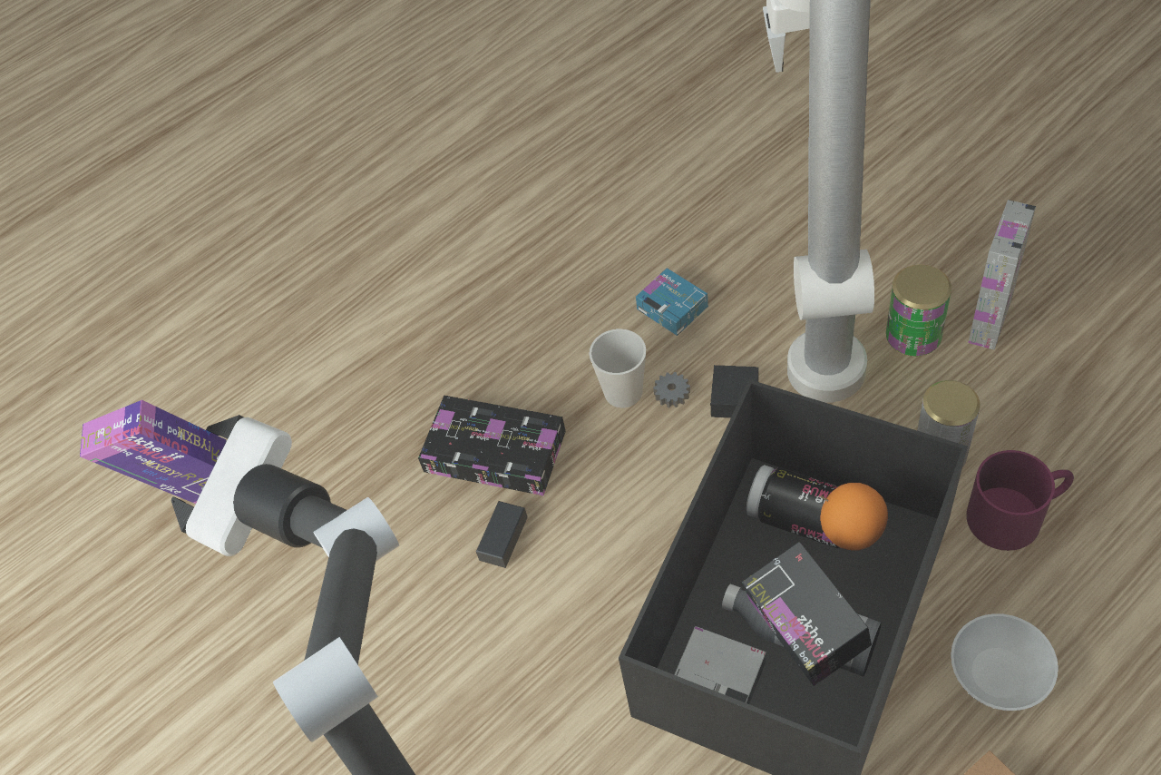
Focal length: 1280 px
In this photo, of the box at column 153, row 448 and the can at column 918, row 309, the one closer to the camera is the box.
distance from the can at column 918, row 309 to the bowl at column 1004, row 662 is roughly 0.45 m
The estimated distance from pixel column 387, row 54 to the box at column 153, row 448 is 1.12 m.
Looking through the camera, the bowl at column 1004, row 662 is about 1.46 m away.
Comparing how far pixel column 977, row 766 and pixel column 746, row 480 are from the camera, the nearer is pixel column 977, row 766.
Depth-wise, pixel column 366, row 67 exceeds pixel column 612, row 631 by 0.64 m.
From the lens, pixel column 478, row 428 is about 1.68 m away.
